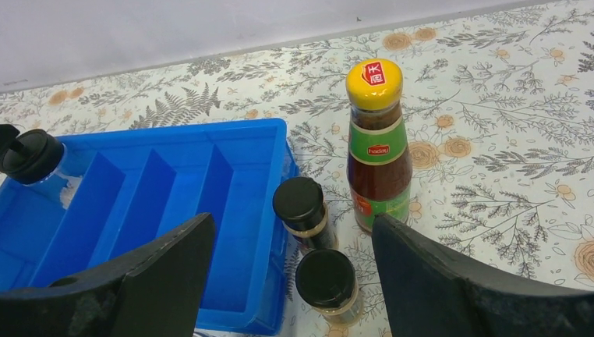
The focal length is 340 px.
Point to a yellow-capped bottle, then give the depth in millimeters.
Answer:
[379,143], 226 millimeters

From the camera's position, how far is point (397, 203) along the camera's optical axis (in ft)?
0.921

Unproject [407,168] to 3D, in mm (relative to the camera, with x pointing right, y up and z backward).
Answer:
(83, 0, -256)

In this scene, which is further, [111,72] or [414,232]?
[111,72]

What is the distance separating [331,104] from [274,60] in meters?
0.143

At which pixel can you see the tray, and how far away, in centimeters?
(154,182), 40.3 centimeters

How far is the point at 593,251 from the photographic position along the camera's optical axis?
0.290 m

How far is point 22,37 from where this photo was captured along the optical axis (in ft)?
1.965

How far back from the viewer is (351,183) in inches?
11.10

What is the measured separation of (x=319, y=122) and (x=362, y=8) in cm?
21.6

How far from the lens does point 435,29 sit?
19.27 inches

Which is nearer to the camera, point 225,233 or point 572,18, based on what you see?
point 225,233

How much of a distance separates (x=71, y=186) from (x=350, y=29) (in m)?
0.469

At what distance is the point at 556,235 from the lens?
0.304 metres

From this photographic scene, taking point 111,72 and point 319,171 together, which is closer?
point 319,171

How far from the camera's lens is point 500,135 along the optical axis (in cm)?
37.3

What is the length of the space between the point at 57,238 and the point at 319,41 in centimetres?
44.2

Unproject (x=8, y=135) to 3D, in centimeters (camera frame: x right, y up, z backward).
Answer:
(-28.6, 3.3, -32.9)

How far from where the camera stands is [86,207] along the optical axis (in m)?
0.399
